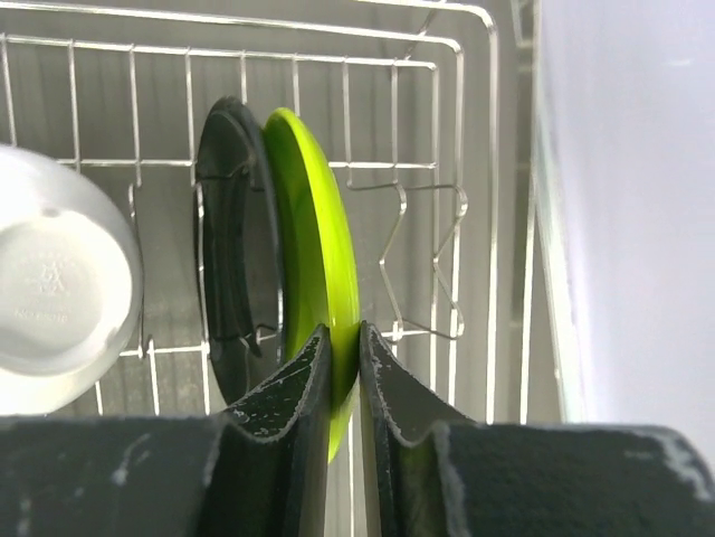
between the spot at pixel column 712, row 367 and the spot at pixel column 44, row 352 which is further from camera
The spot at pixel column 712, row 367.

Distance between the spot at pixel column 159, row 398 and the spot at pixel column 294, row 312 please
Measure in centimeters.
17.3 cm.

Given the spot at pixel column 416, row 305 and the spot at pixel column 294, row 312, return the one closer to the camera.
The spot at pixel column 294, row 312.

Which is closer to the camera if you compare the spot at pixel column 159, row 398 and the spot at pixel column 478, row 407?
The spot at pixel column 159, row 398.

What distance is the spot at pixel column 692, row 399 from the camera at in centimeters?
30.0 cm.

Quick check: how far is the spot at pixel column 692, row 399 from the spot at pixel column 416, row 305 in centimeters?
20.1 cm.

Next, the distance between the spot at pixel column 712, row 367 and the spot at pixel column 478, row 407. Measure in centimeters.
15.3 cm.

